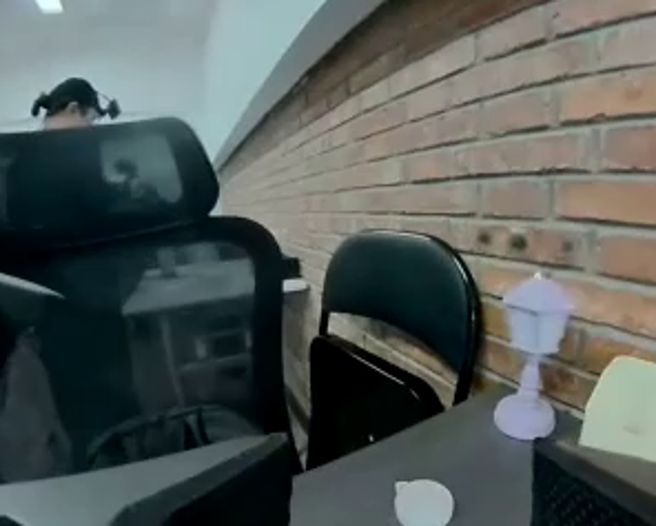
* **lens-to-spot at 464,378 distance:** 465 mm
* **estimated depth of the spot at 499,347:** 447 mm
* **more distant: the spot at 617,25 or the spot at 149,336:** the spot at 149,336
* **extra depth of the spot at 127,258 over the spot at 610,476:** 386 mm
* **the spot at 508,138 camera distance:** 402 mm
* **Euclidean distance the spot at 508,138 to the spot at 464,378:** 364 mm
